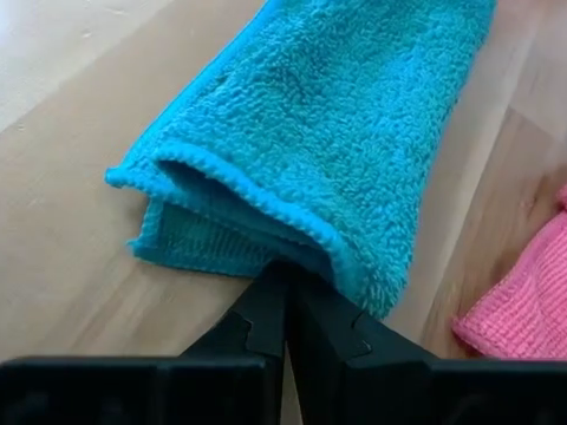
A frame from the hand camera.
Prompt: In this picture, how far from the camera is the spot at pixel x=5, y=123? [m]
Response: 0.096 m

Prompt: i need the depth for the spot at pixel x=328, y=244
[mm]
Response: 87 mm

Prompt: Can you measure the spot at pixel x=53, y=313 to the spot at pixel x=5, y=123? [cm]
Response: 5.3 cm

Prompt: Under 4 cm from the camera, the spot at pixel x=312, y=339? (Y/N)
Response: N

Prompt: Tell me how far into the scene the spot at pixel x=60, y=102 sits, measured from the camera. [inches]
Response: 4.1 in

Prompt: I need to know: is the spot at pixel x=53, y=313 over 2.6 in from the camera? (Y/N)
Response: Y

